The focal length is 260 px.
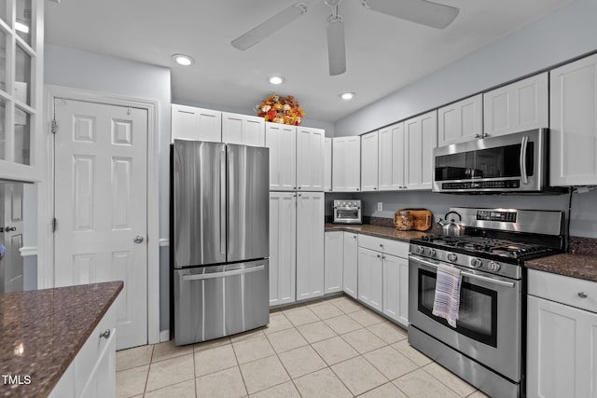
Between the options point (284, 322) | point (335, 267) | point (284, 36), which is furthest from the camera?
point (335, 267)

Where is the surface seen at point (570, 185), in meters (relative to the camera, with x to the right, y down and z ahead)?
(1.79, -0.09, 1.69)

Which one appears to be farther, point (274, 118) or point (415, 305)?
point (274, 118)

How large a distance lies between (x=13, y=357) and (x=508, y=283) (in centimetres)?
225

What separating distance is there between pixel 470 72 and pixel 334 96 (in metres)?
1.43

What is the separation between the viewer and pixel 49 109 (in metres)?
2.02

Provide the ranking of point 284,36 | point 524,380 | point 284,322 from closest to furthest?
point 524,380
point 284,36
point 284,322

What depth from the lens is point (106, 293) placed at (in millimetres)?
1120

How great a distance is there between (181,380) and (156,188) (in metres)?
1.54

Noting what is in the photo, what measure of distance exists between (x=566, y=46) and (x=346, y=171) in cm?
227

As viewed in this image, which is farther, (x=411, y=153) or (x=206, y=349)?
(x=411, y=153)

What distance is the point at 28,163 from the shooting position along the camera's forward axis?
1021 millimetres

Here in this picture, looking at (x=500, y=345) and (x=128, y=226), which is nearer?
(x=500, y=345)

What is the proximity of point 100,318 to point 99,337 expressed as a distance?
11 cm

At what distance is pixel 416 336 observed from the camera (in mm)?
2205

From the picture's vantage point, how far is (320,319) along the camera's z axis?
2771 mm

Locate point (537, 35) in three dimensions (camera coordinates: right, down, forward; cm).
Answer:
(172, -117, 185)

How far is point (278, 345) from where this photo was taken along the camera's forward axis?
228 centimetres

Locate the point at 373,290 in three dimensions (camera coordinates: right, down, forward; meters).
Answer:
(0.82, 1.00, 2.81)

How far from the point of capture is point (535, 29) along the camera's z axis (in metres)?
1.85

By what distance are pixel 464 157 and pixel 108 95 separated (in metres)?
3.09

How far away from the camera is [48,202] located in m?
2.03

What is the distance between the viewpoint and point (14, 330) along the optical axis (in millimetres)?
799
